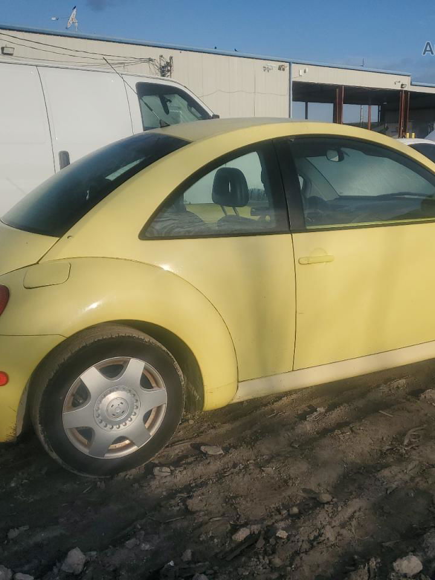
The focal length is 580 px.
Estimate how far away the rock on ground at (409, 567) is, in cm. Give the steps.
Edges: (392, 565), (423, 565)
Actual size ≈ 11.2 cm
Apparent size = 423 − 392 = 31 px
Depth = focal length × actual size ÷ apparent size = 580 × 11.2 ÷ 31 = 209.5 cm
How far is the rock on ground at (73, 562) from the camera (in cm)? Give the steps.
Edges: (79, 548), (65, 572)
Actual size ≈ 10.3 cm
Apparent size = √((79 − 65)² + (572 − 548)²) = 28 px
Depth = focal length × actual size ÷ apparent size = 580 × 10.3 ÷ 28 = 213.4 cm
